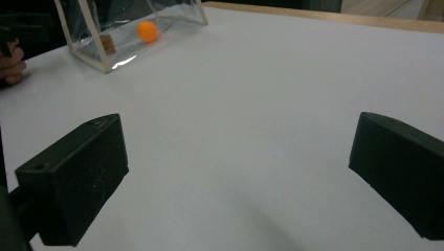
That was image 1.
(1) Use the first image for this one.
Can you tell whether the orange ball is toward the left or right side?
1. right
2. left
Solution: 2
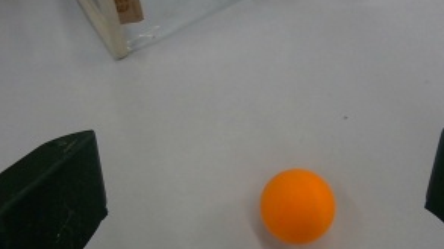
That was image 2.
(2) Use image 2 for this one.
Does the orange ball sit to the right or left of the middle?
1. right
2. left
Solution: 1
